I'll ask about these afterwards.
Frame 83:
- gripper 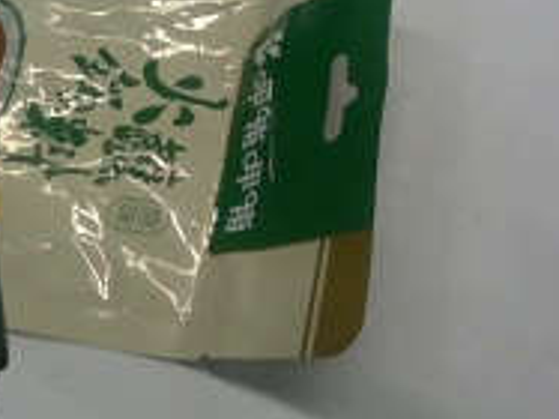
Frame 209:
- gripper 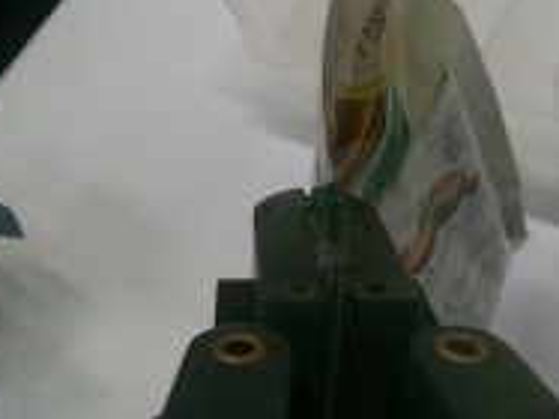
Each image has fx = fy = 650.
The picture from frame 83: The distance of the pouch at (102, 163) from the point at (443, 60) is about 10 centimeters.
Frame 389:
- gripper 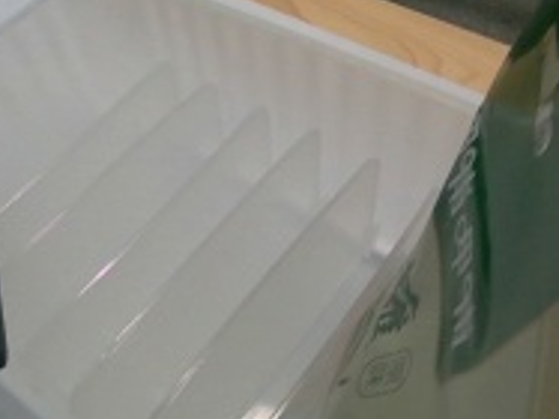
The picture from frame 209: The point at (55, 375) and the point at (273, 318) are 31 centimeters apart.
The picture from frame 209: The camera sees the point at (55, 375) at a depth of 35 centimeters.
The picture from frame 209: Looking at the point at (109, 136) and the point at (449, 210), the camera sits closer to the point at (449, 210).
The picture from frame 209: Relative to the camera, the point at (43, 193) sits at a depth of 44 centimeters.
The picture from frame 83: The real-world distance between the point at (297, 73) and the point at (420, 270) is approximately 6 centimeters.
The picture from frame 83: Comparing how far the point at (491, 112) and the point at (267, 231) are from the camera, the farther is the point at (491, 112).
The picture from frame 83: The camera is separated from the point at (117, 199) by 17 centimeters.
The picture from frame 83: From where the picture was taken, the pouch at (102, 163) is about 18 centimeters away.
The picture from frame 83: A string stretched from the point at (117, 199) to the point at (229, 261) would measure 4 centimeters.
